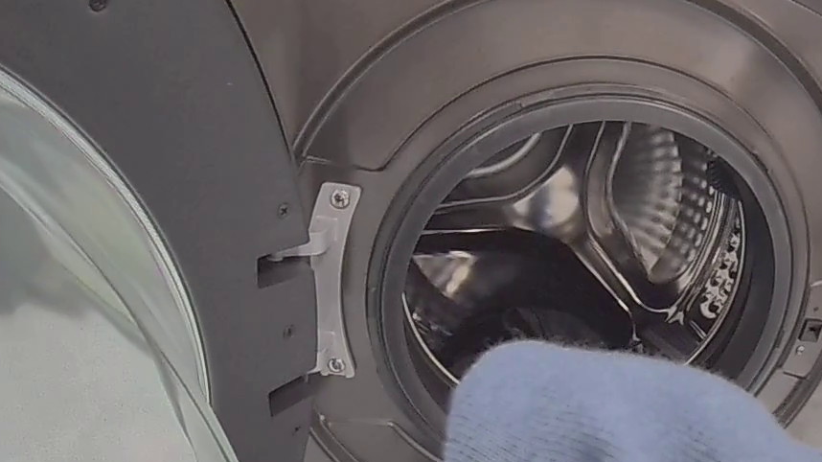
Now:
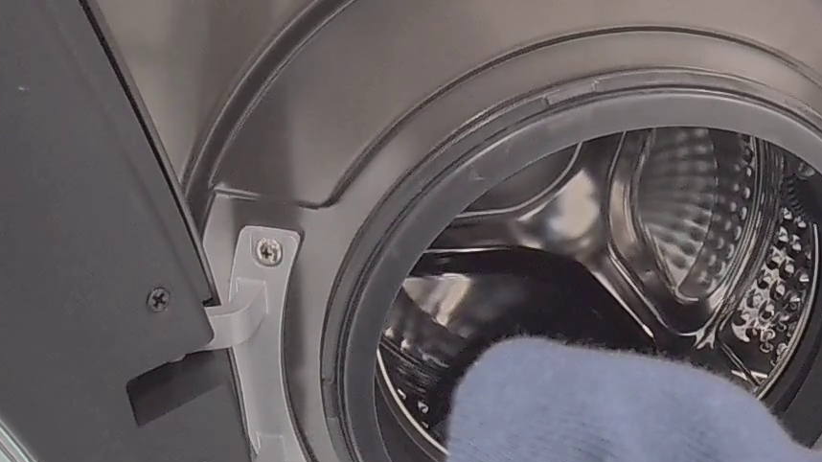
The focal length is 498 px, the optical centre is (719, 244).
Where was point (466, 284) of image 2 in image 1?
[469, 261]
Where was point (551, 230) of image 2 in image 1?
[541, 217]
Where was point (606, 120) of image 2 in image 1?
[564, 115]
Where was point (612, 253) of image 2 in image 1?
[591, 237]
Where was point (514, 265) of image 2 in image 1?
[510, 244]
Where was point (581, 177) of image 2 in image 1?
[563, 172]
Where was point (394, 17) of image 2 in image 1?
[426, 56]
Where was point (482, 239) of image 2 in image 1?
[483, 223]
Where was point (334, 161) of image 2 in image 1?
[387, 144]
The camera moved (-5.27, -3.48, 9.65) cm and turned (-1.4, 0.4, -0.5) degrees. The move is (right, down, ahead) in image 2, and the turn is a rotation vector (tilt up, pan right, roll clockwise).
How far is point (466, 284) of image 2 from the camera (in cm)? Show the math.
Match in image 1: (469, 261)
Lens distortion: too large to triangulate
Depth ≈ 45.8 cm
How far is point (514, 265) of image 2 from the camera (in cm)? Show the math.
Match in image 1: (510, 244)
Lens distortion: too large to triangulate
Depth ≈ 46.2 cm
